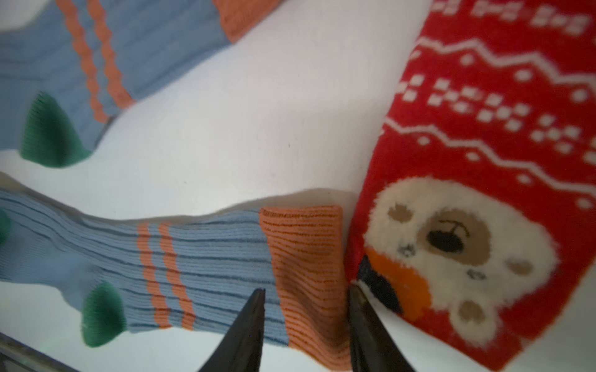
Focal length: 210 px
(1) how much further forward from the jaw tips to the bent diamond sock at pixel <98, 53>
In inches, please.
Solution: 2.7 in more.
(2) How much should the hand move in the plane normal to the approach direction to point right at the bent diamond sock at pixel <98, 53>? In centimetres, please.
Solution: To center the bent diamond sock at pixel <98, 53> on the tool axis, the gripper moves 11.1 cm left and 9.7 cm up.
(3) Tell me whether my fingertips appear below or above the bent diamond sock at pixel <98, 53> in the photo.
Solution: In the photo, the fingertips are below the bent diamond sock at pixel <98, 53>.
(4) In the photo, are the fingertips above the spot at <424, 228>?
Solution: No.
